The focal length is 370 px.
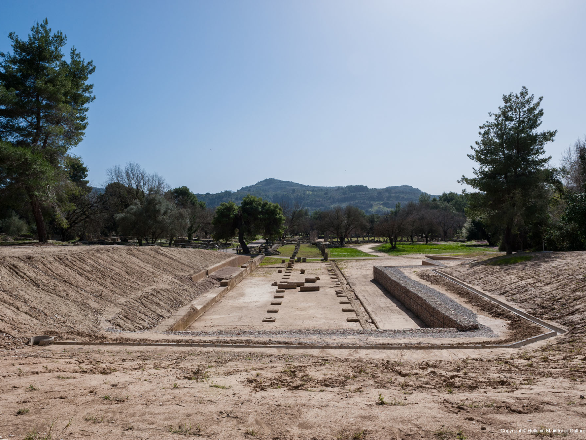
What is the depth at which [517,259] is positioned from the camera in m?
18.4

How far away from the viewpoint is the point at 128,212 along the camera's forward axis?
33.1 meters

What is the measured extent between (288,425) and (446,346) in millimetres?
5838

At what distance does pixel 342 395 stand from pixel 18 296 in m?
9.21

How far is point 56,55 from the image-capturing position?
72.5ft

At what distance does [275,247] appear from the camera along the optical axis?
164 feet

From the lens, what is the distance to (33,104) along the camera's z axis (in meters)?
20.5

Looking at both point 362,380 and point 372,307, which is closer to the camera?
point 362,380

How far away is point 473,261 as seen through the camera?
2439 centimetres

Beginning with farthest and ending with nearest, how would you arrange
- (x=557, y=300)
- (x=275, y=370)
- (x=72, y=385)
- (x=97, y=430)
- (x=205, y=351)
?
(x=557, y=300) > (x=205, y=351) > (x=275, y=370) > (x=72, y=385) > (x=97, y=430)

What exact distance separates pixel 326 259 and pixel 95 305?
1054 inches

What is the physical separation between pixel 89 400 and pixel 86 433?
1.03m

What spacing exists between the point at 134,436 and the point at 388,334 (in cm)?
826

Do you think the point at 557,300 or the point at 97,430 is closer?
the point at 97,430

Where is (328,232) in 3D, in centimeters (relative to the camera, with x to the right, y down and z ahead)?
(686, 239, 7107)

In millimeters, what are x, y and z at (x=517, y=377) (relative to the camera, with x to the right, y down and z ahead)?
(3682, 2578, 6082)

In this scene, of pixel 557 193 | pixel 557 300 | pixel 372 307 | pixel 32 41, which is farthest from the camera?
pixel 557 193

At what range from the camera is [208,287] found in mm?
20308

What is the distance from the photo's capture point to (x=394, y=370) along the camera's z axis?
6.65m

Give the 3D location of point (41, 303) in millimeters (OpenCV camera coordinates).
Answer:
(-6905, 2305, 9947)

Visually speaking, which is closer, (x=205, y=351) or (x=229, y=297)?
(x=205, y=351)

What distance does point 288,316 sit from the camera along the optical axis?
14.9 metres

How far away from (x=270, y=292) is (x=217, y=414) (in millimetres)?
16301
